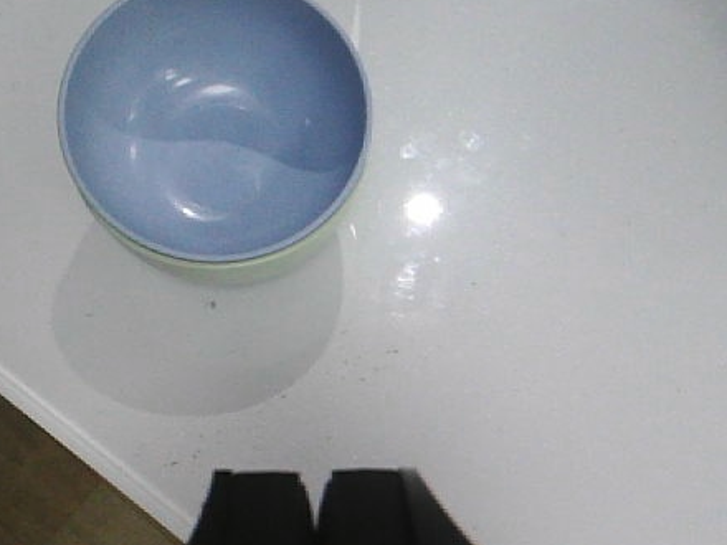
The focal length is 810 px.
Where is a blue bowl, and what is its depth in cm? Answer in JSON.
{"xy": [215, 93], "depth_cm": 41.4}
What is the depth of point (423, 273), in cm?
40.5
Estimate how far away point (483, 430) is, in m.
0.37
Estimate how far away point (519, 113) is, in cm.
44.6
